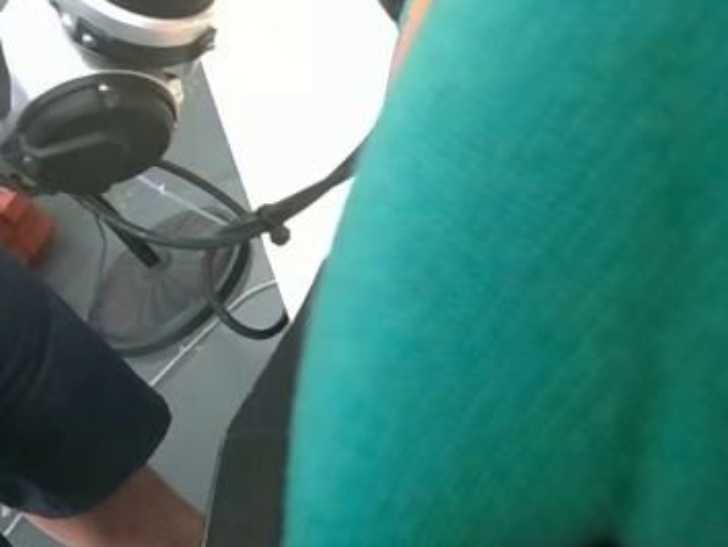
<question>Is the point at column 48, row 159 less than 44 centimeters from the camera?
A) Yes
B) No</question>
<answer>A)</answer>
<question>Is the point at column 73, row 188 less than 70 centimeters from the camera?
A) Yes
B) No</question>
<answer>A)</answer>
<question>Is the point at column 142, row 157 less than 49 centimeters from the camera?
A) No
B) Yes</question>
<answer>B)</answer>
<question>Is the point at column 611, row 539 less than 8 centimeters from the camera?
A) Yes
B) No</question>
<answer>A)</answer>
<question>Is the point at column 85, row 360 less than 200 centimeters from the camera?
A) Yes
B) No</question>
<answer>A)</answer>
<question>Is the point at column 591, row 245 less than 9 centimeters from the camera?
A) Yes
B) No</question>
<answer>A)</answer>
